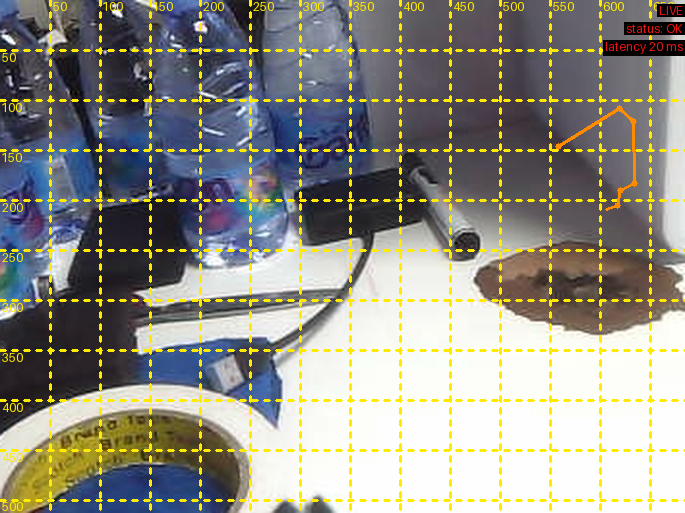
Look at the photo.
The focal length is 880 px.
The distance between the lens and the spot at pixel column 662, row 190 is 43.7 centimeters.
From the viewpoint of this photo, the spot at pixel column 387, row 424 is 37.6 centimeters away.
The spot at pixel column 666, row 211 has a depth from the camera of 43.9 centimeters.
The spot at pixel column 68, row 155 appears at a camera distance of 60.2 centimeters.
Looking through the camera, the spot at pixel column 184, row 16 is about 48.6 centimeters away.
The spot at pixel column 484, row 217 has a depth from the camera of 53.6 centimeters.
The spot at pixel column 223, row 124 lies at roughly 50.2 centimeters from the camera.
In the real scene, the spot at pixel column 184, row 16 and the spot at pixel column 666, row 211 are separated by 27.1 centimeters, point to point.
